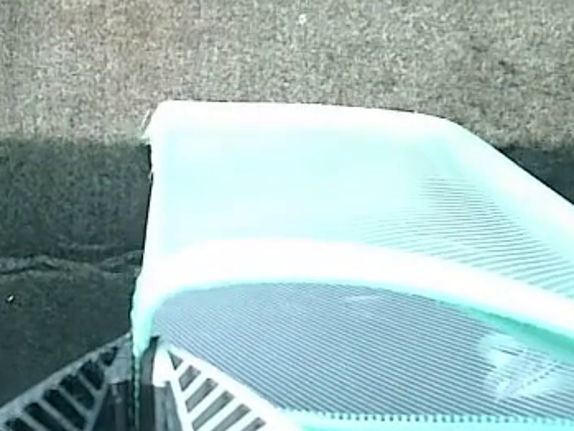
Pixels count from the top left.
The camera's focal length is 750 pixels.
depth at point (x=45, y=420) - 10.2 cm
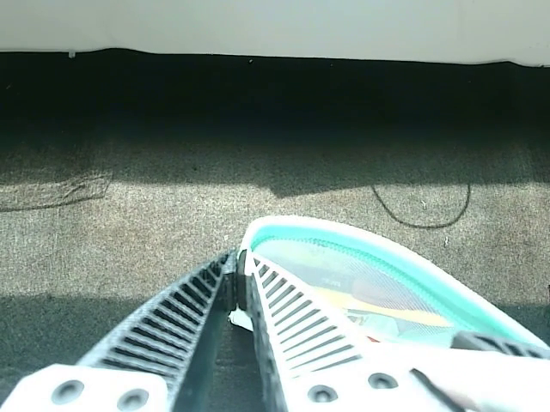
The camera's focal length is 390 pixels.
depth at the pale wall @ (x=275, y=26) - 24.1 cm
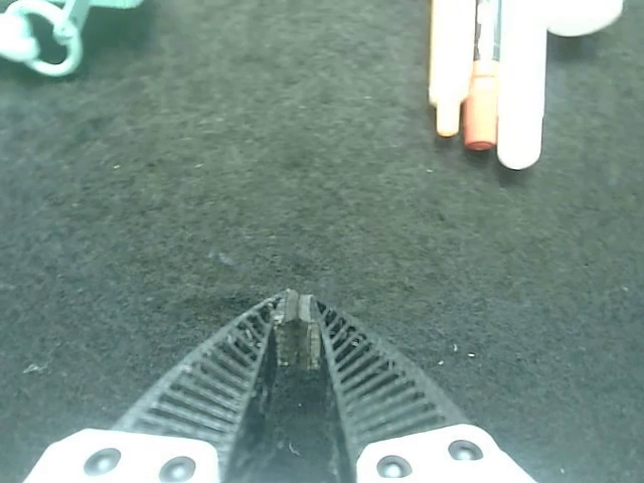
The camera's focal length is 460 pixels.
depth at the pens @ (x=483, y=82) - 14.6 cm
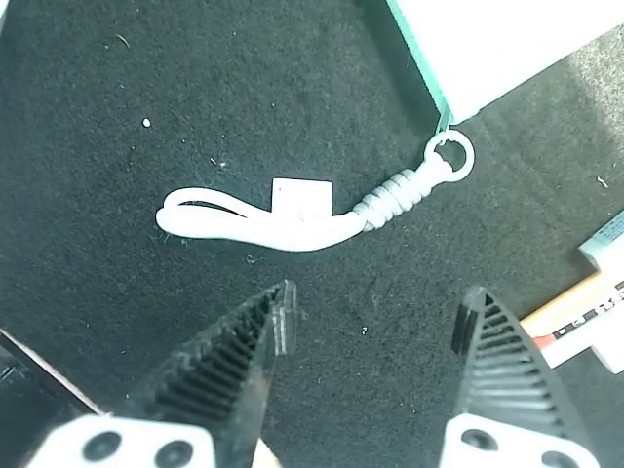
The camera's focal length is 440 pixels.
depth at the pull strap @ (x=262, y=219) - 22.1 cm
